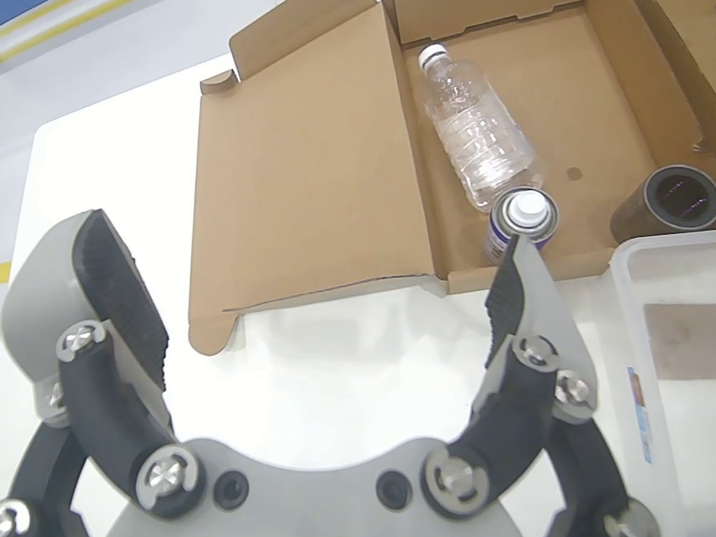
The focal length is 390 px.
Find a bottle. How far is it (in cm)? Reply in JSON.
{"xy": [488, 149], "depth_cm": 33.7}
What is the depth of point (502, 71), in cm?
41.8
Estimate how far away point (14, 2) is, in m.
2.324
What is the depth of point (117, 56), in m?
2.026
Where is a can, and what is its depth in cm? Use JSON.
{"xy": [524, 211], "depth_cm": 25.9}
